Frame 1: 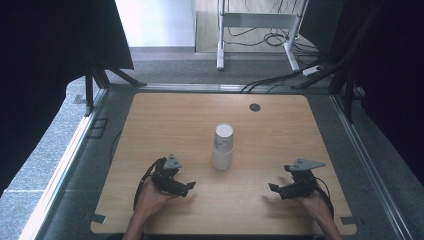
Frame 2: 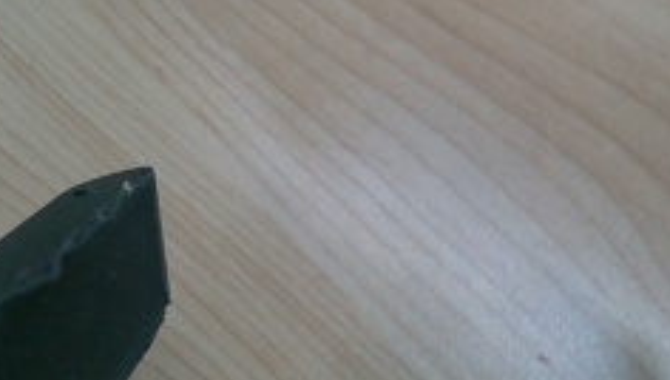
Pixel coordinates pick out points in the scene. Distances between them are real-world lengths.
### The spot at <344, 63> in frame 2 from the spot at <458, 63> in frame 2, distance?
3.1 cm

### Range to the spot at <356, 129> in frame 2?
15.6 cm

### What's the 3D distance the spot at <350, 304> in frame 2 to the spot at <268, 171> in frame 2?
4.0 cm

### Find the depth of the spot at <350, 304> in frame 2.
13.5 cm

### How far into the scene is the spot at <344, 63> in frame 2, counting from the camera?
16.6 cm

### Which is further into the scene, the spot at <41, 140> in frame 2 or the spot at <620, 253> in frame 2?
the spot at <41, 140> in frame 2

